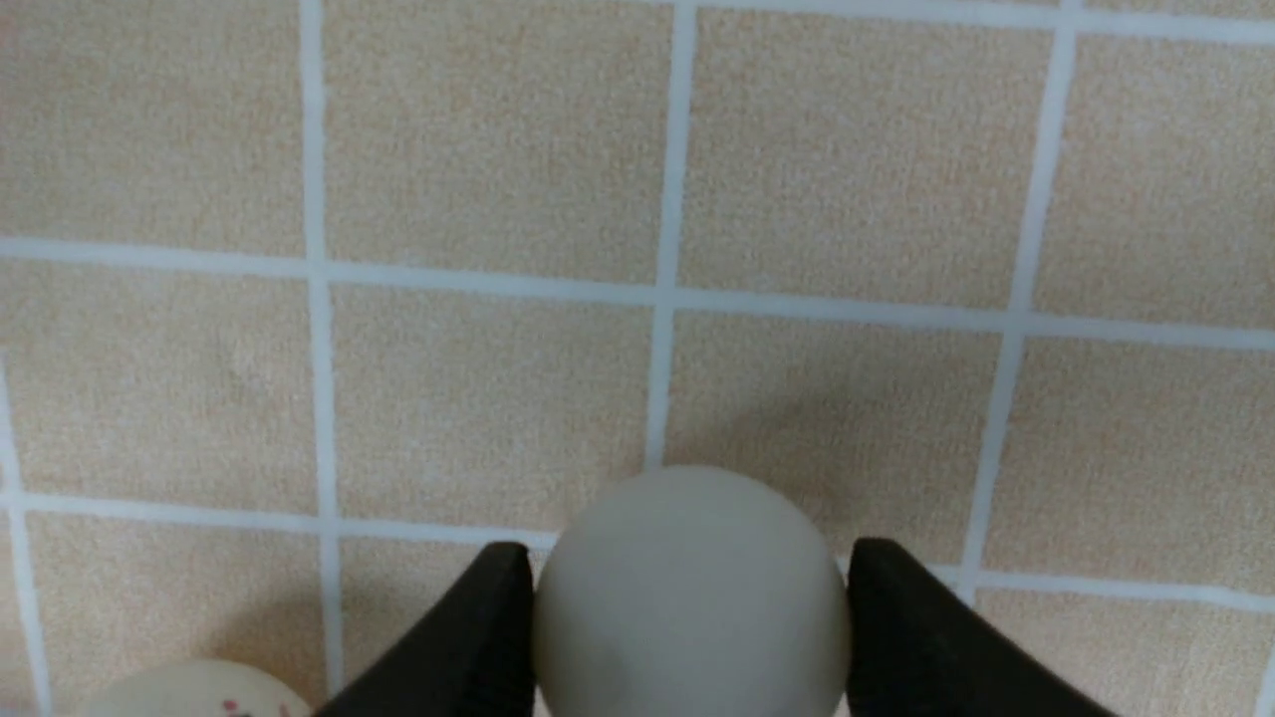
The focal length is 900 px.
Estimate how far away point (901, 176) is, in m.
0.12
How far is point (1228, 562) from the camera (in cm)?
13.3
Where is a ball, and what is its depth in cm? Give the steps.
Pixel: (692, 618)
Opposite edges: (537, 592), (845, 592)
Span in pixels = 845 - 537 = 308 px
True span ≈ 3.6 cm
Depth = focal length · true span / span in pixels = 900 · 3.6 / 308 = 10.5 cm
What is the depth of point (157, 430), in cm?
13.2
